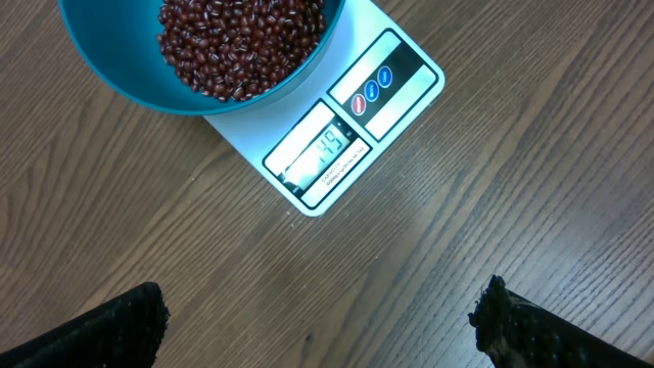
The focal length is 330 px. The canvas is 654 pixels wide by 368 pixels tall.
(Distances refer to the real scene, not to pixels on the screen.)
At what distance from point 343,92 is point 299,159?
6.1 cm

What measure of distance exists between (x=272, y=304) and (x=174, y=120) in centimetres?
17.7

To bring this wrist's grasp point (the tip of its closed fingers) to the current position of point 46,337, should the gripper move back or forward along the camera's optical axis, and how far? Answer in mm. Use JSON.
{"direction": "back", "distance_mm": 33}

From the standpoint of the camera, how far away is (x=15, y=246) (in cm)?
29.9

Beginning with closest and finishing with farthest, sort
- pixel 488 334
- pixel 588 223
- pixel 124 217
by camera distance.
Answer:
1. pixel 488 334
2. pixel 588 223
3. pixel 124 217

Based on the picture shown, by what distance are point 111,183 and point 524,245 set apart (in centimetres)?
34.8

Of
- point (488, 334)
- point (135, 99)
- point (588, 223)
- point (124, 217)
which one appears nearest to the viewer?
point (488, 334)

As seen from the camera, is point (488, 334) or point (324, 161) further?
point (324, 161)

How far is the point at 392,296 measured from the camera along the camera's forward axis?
0.265 meters

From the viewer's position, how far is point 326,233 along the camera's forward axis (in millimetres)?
271

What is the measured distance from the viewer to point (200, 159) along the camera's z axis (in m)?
0.282

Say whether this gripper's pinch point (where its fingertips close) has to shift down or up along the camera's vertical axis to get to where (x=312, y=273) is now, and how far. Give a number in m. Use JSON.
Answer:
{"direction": "down", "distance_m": 0.038}

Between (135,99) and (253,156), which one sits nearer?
(135,99)

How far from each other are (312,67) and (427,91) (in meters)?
0.102

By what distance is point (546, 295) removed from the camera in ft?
0.832

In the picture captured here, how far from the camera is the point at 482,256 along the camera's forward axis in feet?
0.848

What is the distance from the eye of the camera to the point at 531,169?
0.839ft

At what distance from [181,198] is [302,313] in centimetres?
14.1

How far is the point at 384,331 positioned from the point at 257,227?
133mm

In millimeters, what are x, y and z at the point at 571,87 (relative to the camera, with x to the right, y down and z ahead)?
(188, -76, 254)

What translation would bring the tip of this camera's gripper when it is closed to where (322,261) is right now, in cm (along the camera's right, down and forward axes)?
(-0.4, 2.8, 17.5)

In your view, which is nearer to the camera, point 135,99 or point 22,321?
point 135,99

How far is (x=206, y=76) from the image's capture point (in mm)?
228

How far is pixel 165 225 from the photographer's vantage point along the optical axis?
28.5 cm

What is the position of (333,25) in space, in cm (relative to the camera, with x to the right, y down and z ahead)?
(0.2, -8.2, 16.8)

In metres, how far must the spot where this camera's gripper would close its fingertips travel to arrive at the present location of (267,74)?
0.174

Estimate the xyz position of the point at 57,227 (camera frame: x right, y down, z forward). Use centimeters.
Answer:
(-24.4, 3.8, 29.5)
